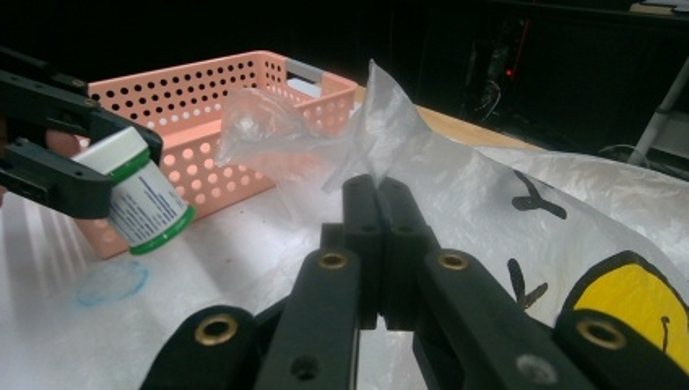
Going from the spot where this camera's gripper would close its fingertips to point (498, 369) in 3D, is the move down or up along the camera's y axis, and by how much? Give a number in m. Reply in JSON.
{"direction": "down", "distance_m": 0.017}

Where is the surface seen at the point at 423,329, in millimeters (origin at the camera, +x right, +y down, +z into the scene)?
(17, 29, 77)

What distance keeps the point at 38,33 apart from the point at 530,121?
6.251 feet

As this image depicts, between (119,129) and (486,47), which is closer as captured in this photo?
(119,129)

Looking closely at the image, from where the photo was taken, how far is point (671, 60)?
3.909 feet

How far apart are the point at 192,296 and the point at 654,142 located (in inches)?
65.18

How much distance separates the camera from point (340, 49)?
4.514ft

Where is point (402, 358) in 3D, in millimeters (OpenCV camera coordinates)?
(34, 97, 208)

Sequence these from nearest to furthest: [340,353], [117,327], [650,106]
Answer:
[340,353], [117,327], [650,106]

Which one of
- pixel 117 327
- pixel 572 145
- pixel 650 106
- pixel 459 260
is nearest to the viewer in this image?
pixel 459 260

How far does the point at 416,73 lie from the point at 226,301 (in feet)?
4.772

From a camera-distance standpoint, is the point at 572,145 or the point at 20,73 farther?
the point at 572,145

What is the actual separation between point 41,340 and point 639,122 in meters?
1.743

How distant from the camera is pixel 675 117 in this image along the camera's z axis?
48.65 inches

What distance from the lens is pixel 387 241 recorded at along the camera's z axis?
8.3 centimetres

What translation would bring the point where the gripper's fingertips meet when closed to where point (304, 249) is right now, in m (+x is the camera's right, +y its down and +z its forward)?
(-0.041, 0.038, 0.178)

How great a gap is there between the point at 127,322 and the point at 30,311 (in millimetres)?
75

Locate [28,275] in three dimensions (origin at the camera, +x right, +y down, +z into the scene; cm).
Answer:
(-24.6, 6.3, 27.3)

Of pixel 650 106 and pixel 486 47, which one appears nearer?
pixel 650 106

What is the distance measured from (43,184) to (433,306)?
16.1 cm

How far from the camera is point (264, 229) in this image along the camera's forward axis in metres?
0.312

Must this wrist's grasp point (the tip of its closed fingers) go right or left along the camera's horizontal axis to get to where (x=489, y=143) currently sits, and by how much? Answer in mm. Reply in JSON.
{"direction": "right", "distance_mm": 183}

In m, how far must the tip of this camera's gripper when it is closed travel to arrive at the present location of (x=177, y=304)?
0.198

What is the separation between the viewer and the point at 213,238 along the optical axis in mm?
305

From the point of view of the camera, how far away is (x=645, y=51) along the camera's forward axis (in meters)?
1.258

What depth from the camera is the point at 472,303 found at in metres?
0.060

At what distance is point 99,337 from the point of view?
0.228m
